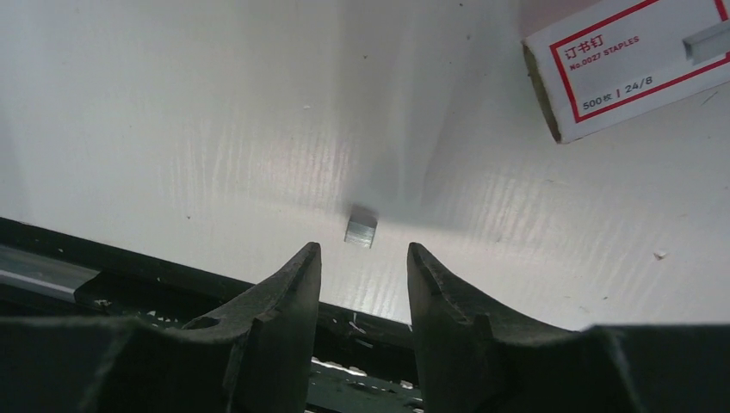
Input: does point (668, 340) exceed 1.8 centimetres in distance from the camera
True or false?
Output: True.
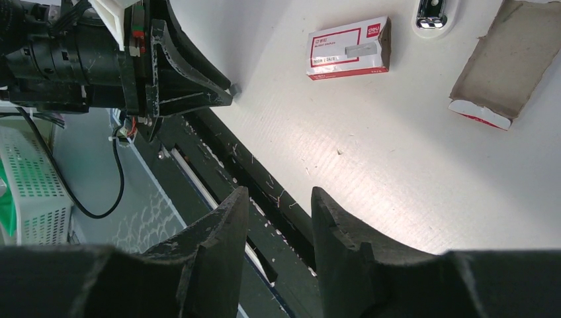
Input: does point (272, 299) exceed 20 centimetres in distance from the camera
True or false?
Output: True.
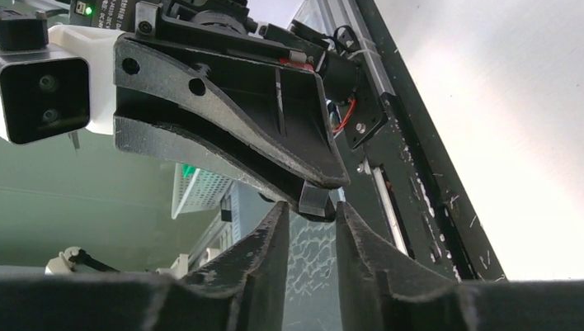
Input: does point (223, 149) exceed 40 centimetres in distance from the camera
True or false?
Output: False.
